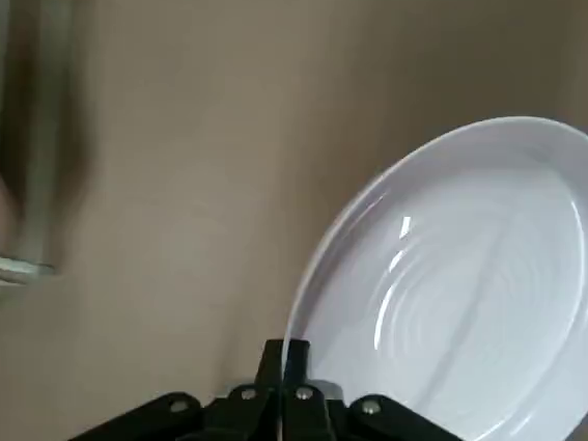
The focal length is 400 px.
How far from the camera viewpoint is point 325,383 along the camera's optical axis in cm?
15.2

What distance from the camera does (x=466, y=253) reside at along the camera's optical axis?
0.538 ft

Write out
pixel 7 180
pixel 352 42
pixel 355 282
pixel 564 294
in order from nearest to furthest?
pixel 355 282 → pixel 564 294 → pixel 352 42 → pixel 7 180

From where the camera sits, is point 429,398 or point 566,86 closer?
point 429,398

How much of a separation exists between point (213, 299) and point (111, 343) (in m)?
0.128

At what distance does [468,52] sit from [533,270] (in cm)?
30.3

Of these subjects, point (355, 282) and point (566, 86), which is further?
point (566, 86)

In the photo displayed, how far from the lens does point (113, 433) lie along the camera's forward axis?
3.63 inches

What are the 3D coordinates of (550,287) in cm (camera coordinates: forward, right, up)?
(17.6, 11.6, -3.1)

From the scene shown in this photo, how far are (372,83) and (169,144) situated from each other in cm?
21.5

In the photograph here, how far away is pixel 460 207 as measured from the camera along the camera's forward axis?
15.9 cm

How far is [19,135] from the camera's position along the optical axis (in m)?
0.415

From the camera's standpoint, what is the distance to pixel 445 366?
0.175m

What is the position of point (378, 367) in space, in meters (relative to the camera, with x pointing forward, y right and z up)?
(0.167, 0.035, -0.062)

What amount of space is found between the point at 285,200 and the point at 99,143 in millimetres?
198

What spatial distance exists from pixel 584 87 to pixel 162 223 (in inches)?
18.11

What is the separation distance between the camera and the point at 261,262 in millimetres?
437

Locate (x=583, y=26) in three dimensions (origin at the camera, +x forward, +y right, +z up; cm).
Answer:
(39.2, 28.9, 19.4)

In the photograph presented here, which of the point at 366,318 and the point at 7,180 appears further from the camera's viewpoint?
the point at 7,180

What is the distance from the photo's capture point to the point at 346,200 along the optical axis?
42.4cm

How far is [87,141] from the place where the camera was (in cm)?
41.6

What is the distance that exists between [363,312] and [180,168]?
0.309 metres

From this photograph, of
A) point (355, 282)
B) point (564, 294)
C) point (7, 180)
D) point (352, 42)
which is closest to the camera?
point (355, 282)
